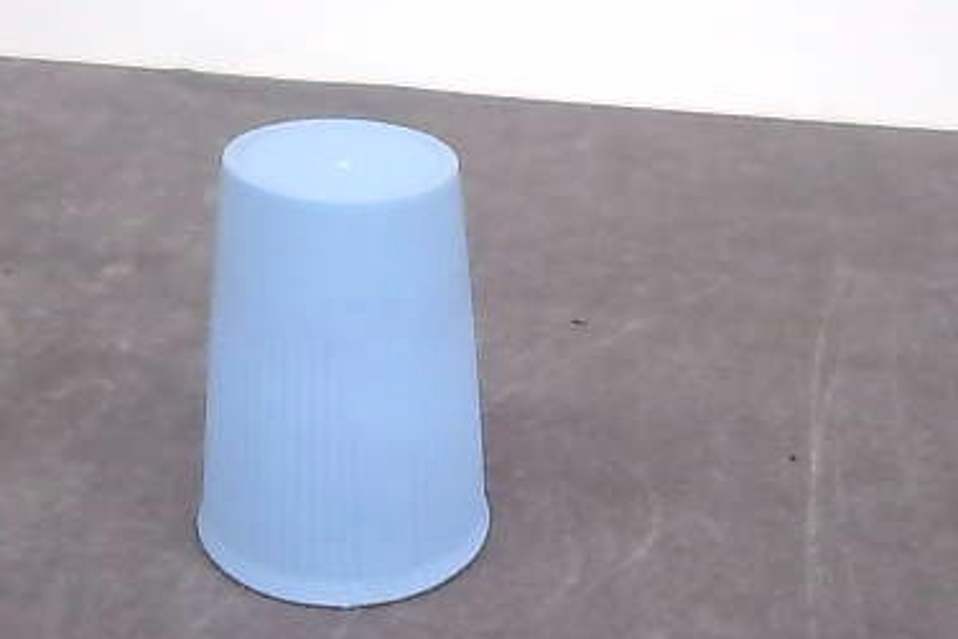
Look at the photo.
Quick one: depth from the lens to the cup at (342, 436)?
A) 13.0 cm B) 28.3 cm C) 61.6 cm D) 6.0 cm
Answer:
B
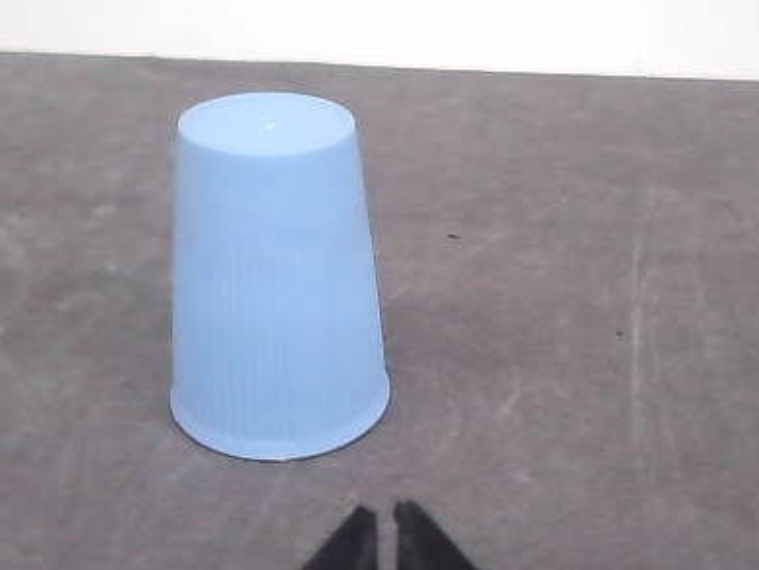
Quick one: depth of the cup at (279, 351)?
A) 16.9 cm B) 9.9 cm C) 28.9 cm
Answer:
C
